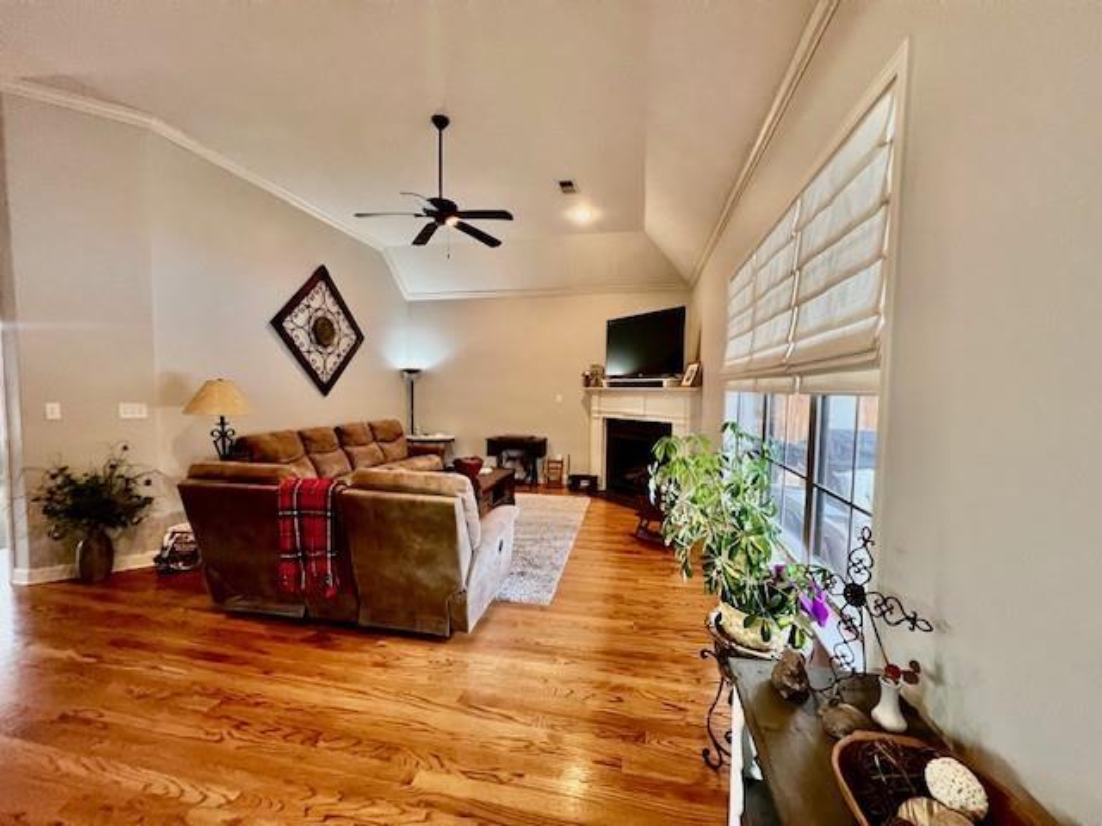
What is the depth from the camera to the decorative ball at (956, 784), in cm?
69.9
